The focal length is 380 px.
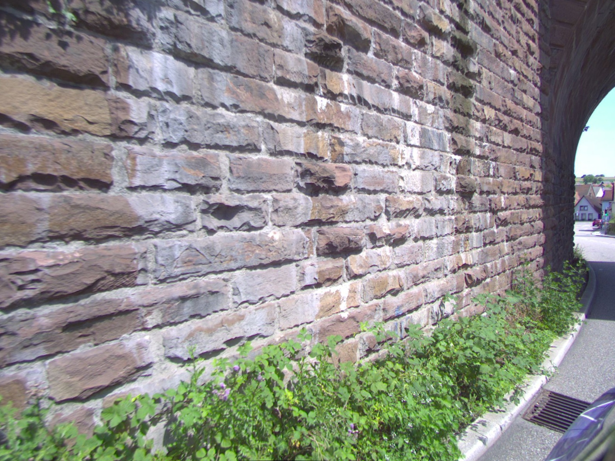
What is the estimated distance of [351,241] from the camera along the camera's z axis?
8.94ft

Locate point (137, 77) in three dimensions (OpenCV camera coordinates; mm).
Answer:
(-737, -639, 1610)

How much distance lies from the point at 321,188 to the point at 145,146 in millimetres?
1175

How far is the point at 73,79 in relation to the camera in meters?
1.45

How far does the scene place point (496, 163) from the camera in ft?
16.0

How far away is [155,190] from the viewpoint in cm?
165

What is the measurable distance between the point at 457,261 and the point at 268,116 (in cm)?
287

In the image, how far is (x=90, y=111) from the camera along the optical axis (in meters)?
1.48

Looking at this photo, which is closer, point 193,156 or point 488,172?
point 193,156

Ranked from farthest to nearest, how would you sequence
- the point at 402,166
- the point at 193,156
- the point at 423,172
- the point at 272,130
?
the point at 423,172 → the point at 402,166 → the point at 272,130 → the point at 193,156

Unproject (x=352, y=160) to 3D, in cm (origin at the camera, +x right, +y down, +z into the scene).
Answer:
(32, -49, 276)

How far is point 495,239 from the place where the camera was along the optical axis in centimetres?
498

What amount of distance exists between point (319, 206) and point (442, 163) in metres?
1.87

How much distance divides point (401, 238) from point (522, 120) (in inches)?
144

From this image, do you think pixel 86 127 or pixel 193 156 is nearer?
pixel 86 127

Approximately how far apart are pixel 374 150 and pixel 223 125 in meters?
1.38

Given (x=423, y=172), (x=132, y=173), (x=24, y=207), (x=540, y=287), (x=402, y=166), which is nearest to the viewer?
(x=24, y=207)

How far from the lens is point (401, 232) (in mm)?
3244

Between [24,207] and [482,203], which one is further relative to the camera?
[482,203]

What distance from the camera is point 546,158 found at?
6.72m

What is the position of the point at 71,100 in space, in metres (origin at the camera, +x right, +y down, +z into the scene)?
(-0.92, -0.49, 1.43)

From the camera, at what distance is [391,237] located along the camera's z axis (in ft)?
10.3

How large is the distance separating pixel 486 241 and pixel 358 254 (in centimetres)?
265
